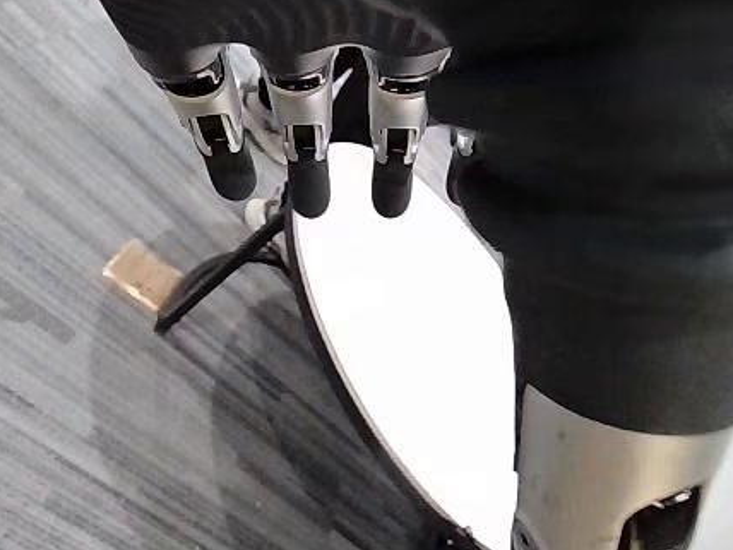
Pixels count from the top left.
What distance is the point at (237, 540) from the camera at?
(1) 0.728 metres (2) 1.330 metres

1

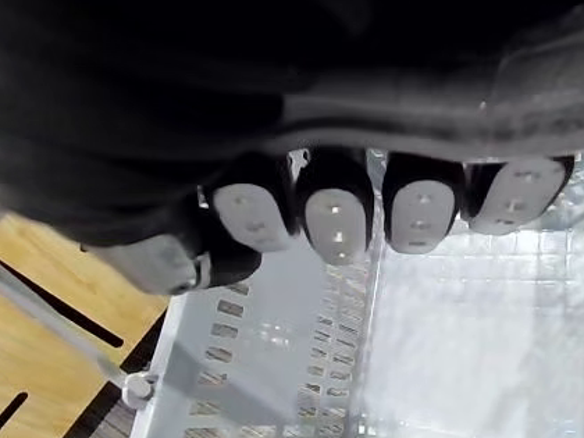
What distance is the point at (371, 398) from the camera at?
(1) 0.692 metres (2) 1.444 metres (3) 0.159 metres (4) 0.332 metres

4

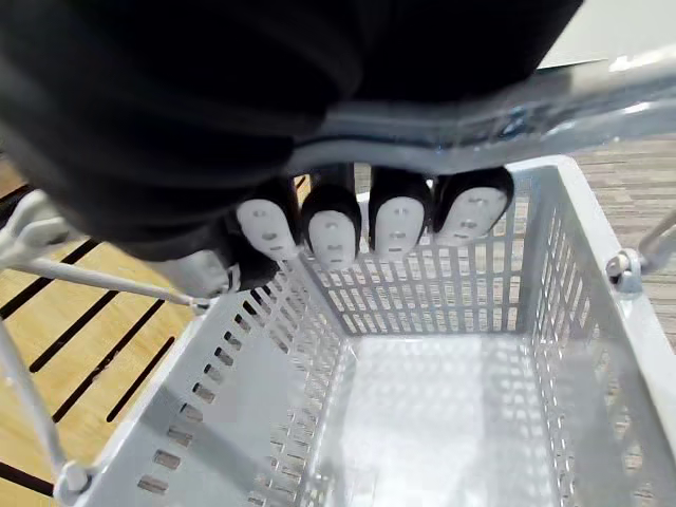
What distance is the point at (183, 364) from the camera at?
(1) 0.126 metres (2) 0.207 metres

2

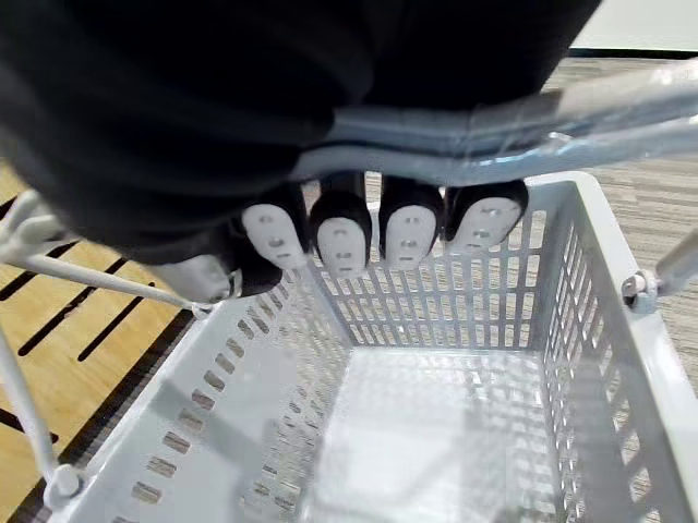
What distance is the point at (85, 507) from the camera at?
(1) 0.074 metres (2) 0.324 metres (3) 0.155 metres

3

